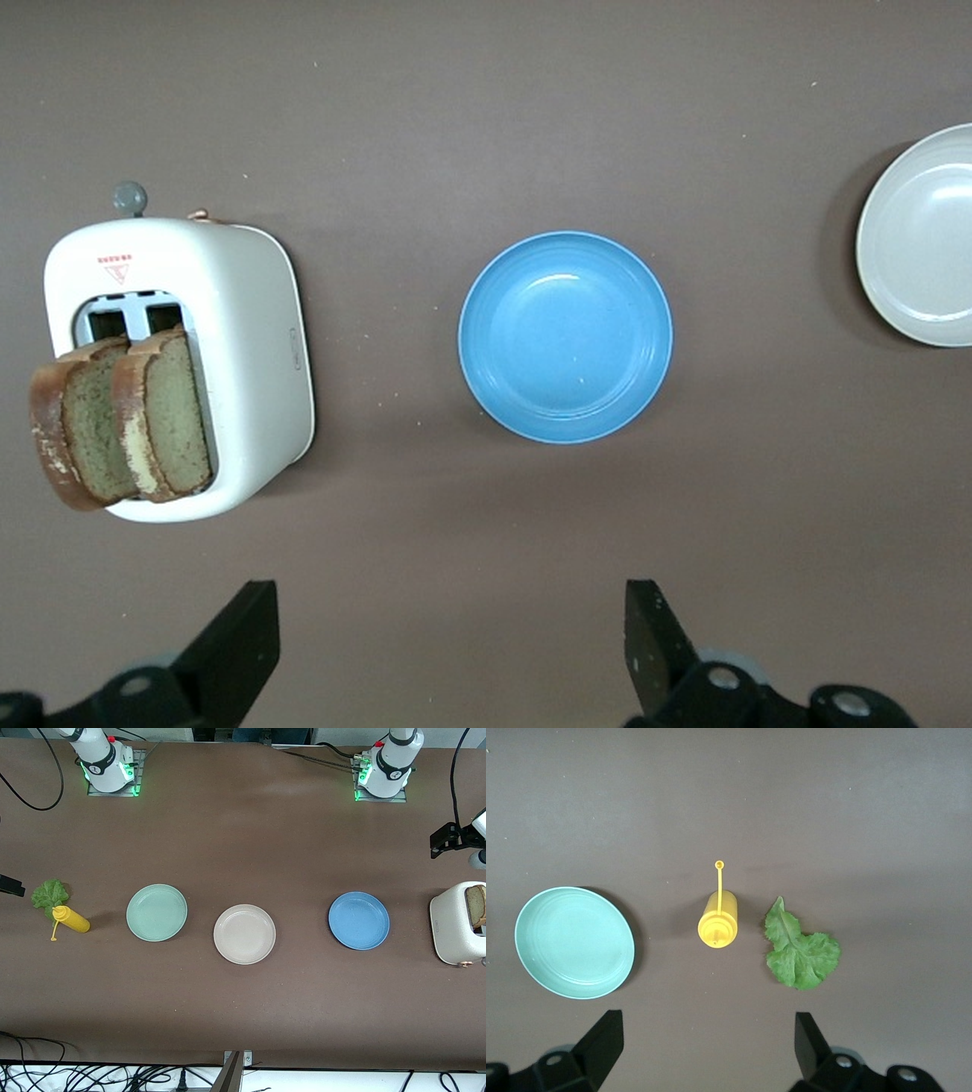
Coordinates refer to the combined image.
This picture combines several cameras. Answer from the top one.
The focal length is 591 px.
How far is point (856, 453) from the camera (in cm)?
58.5
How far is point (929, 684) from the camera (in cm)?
62.3
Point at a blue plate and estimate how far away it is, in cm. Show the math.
Pixel: (565, 335)
Endpoints: (458, 338), (674, 338)
Span in pixels = 674 - 458 = 216 px
Physical span ≈ 20.1 cm
Distance from the camera = focal length × physical span / span in pixels = 591 × 20.1 / 216 = 55.0 cm
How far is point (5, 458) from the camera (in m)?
0.595
